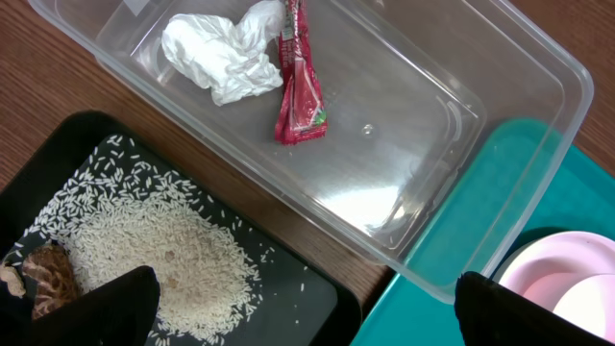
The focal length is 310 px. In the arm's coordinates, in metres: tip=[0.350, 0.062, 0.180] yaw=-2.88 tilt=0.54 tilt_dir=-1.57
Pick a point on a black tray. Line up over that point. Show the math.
Black tray: at (323, 307)
Where the gripper would land: (275, 226)
Gap right in the image ≈ 0.043 m
Gap up in the image ≈ -0.072 m
Image right, in the arm's axes = (cos(yaw), sin(yaw)) = (cos(-2.88), sin(-2.88)) = (-0.966, -0.259)
Image up, in the arm's axes = (-sin(yaw), cos(yaw)) = (0.259, -0.966)
Move = gap right × image right + gap up × image up = 0.043 × (-0.966, -0.259) + (-0.072) × (0.259, -0.966) = (-0.060, 0.058) m
Goal = tip + move = (0.350, 0.062) + (-0.060, 0.058) = (0.290, 0.120) m
Length of the move = √((-0.060)² + 0.058²) = 0.083 m
Lined up before moving (within 0.02 m)? 0.083 ≥ 0.02, so no
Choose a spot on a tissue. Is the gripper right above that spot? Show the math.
Tissue: at (214, 49)
Where the gripper would land: (275, 226)
Gap right in the image ≈ -0.048 m
Gap up in the image ≈ 0.130 m
Image right, in the arm's axes = (cos(yaw), sin(yaw)) = (cos(-2.88), sin(-2.88)) = (-0.966, -0.259)
Image up, in the arm's axes = (-sin(yaw), cos(yaw)) = (0.259, -0.966)
Move = gap right × image right + gap up × image up = -0.048 × (-0.966, -0.259) + 0.130 × (0.259, -0.966) = (0.080, -0.113) m
Goal = tip + move = (0.350, 0.062) + (0.080, -0.113) = (0.430, -0.051) m
Length of the move = √(0.080² + (-0.113)²) = 0.138 m
Lined up (within 0.02 m)? 0.138 ≥ 0.02, so no
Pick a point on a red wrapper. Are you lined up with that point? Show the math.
Red wrapper: at (302, 120)
Where the gripper would land: (275, 226)
Gap right in the image ≈ 0.019 m
Gap up in the image ≈ 0.088 m
Image right, in the arm's axes = (cos(yaw), sin(yaw)) = (cos(-2.88), sin(-2.88)) = (-0.966, -0.259)
Image up, in the arm's axes = (-sin(yaw), cos(yaw)) = (0.259, -0.966)
Move = gap right × image right + gap up × image up = 0.019 × (-0.966, -0.259) + 0.088 × (0.259, -0.966) = (0.004, -0.090) m
Goal = tip + move = (0.350, 0.062) + (0.004, -0.090) = (0.354, -0.028) m
Length of the move = √(0.004² + (-0.090)²) = 0.090 m
Lined up (within 0.02 m)? 0.090 ≥ 0.02, so no
